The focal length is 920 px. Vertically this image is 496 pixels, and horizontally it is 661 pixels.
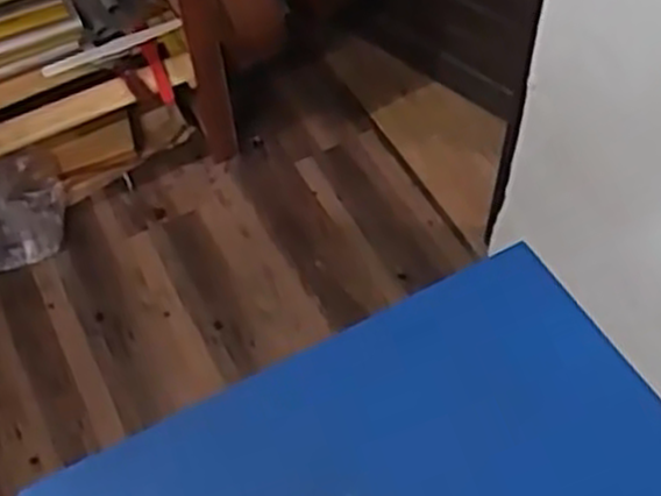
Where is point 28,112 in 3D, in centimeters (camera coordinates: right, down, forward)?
(-54.7, -24.5, 163.4)

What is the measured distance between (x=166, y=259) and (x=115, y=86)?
367 mm

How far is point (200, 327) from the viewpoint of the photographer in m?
1.730

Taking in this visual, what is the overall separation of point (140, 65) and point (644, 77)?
976mm

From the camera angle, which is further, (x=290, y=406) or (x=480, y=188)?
(x=480, y=188)

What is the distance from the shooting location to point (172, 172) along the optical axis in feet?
6.381

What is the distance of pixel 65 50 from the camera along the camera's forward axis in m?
1.701

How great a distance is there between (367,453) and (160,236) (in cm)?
116.7

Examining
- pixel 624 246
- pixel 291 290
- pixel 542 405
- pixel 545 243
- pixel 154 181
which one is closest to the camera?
pixel 542 405

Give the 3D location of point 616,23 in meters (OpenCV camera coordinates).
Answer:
(0.364, -0.286, 1.177)

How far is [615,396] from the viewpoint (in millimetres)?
759

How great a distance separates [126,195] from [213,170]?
189 mm

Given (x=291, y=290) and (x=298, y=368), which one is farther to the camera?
(x=291, y=290)

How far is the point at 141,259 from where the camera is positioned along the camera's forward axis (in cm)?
185.9

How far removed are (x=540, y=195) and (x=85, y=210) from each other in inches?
37.43

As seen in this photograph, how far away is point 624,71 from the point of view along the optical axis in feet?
3.947

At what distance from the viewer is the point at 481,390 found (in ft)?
2.529

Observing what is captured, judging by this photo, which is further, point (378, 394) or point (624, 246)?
point (624, 246)

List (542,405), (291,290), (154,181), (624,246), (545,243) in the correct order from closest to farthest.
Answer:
1. (542,405)
2. (624,246)
3. (545,243)
4. (291,290)
5. (154,181)

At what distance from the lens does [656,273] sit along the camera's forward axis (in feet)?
3.989

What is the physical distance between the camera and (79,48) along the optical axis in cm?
173.5

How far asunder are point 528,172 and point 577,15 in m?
0.310

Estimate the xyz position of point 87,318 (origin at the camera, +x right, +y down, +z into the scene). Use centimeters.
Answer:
(-46.5, 13.4, 176.8)
